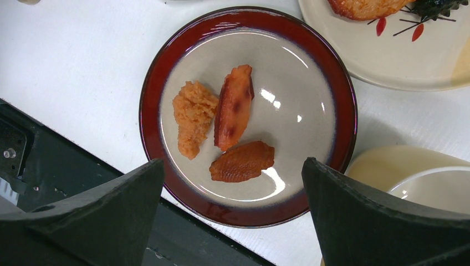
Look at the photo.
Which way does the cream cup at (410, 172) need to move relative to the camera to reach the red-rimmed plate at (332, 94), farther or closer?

Farther

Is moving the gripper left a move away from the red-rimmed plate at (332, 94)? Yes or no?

Yes

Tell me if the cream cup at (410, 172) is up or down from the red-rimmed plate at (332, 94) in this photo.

Down

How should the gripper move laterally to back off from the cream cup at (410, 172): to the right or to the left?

Left

